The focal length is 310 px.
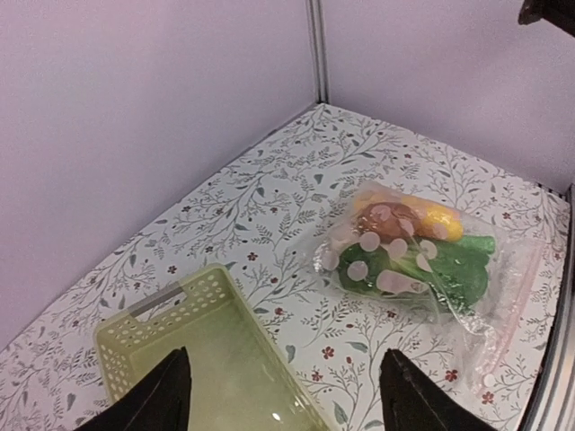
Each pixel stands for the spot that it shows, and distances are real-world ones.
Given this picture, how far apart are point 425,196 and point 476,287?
0.243m

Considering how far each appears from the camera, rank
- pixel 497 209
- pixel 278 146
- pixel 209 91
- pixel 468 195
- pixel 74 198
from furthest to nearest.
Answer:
pixel 278 146, pixel 209 91, pixel 468 195, pixel 497 209, pixel 74 198

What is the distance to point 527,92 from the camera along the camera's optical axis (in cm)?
47.5

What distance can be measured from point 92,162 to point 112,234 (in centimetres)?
15.9

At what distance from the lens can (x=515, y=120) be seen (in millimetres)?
533

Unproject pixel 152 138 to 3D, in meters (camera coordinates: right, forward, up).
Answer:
(-0.251, 0.534, 0.138)

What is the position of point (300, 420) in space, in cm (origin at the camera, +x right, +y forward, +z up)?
(1.9, 31.1, -25.2)

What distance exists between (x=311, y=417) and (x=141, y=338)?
25.9cm

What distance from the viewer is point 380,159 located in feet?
2.067

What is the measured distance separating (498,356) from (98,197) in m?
0.694

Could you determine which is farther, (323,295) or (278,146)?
(278,146)

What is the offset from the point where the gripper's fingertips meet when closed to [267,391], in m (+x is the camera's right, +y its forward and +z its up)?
(-0.022, 0.248, -0.175)

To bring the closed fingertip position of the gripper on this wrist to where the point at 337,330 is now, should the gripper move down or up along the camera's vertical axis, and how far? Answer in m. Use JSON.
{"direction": "down", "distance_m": 0.110}

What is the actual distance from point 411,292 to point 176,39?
55.8 cm

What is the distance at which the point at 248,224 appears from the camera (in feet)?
1.796

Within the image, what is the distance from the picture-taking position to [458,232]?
1.266 feet

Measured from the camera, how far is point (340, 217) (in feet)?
1.744

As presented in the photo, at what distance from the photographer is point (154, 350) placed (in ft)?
1.285

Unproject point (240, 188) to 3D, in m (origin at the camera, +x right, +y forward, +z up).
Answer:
(-0.091, 0.623, 0.048)

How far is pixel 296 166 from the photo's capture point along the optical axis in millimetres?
646

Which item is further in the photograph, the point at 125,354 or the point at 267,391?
the point at 125,354

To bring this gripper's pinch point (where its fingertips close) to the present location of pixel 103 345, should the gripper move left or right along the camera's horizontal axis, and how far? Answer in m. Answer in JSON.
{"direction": "left", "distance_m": 0.242}

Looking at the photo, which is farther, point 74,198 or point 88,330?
point 74,198

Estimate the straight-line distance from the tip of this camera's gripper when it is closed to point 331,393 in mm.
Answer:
300

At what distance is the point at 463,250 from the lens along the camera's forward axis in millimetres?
368

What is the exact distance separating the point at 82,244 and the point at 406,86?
808 millimetres

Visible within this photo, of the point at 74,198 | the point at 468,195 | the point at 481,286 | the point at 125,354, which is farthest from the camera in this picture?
the point at 468,195
